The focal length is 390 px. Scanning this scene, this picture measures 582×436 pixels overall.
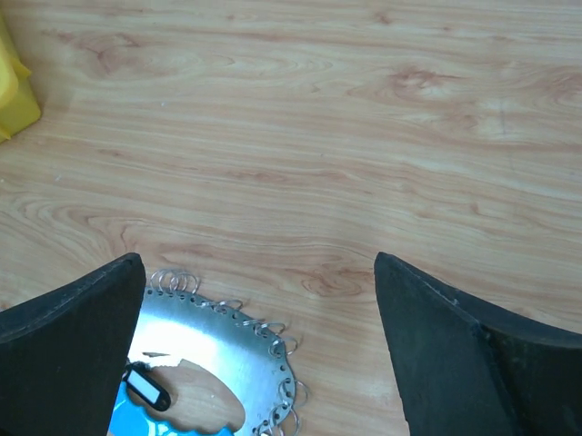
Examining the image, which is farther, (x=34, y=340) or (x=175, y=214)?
(x=175, y=214)

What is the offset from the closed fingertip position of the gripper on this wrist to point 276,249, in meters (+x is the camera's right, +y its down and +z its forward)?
(0.006, 0.009, 0.177)

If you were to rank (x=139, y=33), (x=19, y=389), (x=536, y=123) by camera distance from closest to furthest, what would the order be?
(x=19, y=389)
(x=536, y=123)
(x=139, y=33)

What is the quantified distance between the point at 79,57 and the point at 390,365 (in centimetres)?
42.6

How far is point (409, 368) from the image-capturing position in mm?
116

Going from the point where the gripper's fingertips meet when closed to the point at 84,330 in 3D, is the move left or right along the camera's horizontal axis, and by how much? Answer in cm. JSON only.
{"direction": "left", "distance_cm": 3.5}

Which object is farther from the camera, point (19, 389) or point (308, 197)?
point (308, 197)

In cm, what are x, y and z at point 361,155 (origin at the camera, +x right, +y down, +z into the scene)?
(6.0, -5.3, 33.9)

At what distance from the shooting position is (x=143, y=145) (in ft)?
1.193

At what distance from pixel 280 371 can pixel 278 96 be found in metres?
0.239

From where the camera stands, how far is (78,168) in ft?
1.197

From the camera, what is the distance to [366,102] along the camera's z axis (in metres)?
0.352

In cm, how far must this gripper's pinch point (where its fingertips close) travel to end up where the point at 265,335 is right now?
17.6

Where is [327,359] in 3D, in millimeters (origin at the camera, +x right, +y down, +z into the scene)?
(27, 108, 300)

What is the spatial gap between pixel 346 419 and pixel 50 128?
0.385m

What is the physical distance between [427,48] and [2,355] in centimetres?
38.5

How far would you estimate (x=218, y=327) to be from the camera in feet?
1.023

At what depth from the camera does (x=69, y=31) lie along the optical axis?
41.0cm

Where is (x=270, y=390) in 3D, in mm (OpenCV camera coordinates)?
(-16, 131, 296)

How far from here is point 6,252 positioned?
1.147 ft

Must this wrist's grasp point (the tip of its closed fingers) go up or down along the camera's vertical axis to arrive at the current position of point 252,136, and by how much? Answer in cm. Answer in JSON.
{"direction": "up", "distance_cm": 9.1}

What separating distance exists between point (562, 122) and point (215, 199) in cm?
29.2

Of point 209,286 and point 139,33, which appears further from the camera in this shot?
point 139,33

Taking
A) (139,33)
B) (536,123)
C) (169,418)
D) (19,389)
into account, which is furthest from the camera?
(139,33)

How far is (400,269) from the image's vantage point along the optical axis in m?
0.124

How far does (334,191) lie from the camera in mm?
334

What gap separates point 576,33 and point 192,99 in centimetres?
34.2
